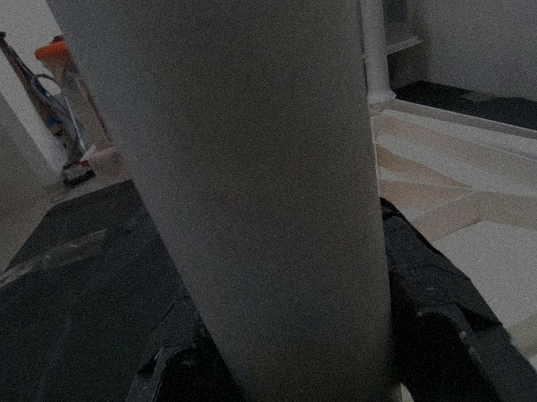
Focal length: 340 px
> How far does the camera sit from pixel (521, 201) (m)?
roughly 0.269 m
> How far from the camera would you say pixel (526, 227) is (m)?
roughly 0.267 m
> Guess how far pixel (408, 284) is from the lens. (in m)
roughly 0.059 m
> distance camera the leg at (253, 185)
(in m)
roughly 0.051 m
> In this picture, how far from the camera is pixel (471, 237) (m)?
roughly 0.272 m
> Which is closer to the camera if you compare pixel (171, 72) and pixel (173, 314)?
pixel (171, 72)
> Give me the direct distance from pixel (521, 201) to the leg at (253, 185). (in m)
roughly 0.300 m
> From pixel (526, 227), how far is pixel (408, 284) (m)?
roughly 0.276 m
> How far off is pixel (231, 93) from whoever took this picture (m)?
roughly 0.046 m
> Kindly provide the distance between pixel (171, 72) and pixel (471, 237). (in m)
roughly 0.293 m
